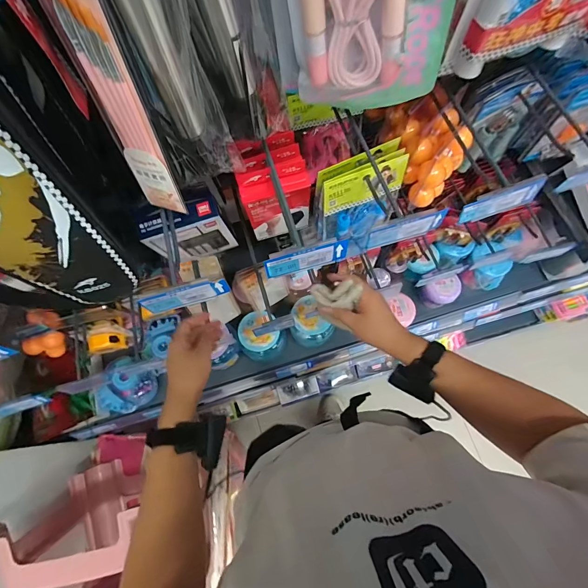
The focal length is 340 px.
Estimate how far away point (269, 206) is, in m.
0.527
